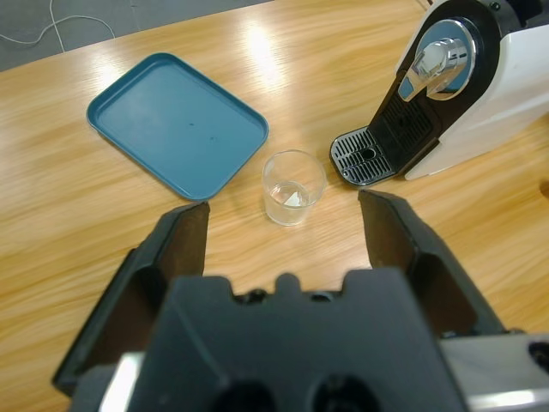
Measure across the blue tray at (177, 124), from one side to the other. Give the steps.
Actual size ≈ 17.4 cm
Edges: (143, 167), (209, 79)
Apparent size = √((209 − 143)² + (167 − 79)²) = 110 px
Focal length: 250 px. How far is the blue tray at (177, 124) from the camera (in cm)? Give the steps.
Distance from the camera = focal length × actual size / apparent size = 250 × 17.4 / 110 = 39.5 cm
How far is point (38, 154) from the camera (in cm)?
35.5
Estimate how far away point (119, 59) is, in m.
0.41
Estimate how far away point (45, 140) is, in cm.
36.2
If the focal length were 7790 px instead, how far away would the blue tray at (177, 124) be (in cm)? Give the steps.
Distance from the camera = focal length × actual size / apparent size = 7790 × 17.4 / 110 = 1232.2 cm
